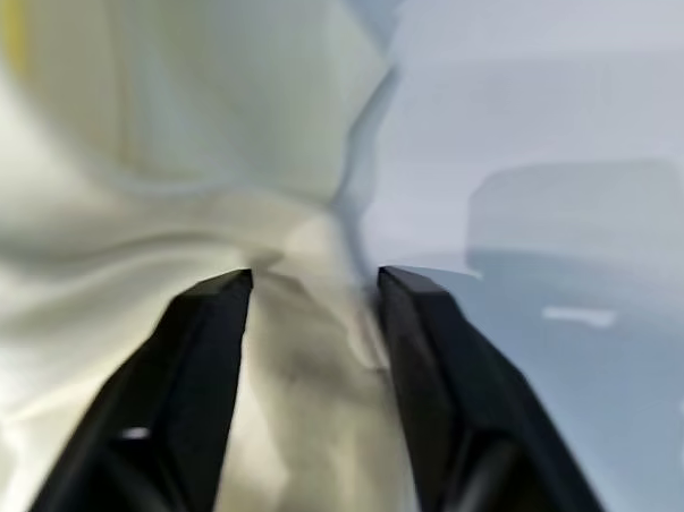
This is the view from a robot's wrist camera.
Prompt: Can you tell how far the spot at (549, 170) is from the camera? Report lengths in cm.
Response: 9.1

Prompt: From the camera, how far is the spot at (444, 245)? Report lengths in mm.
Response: 100

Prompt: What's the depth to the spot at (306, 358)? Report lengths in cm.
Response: 9.4

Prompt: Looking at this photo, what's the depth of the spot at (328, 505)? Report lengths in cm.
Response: 8.7

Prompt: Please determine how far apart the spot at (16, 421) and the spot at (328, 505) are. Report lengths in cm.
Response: 9.0

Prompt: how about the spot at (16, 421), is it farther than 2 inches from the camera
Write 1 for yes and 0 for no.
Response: 1

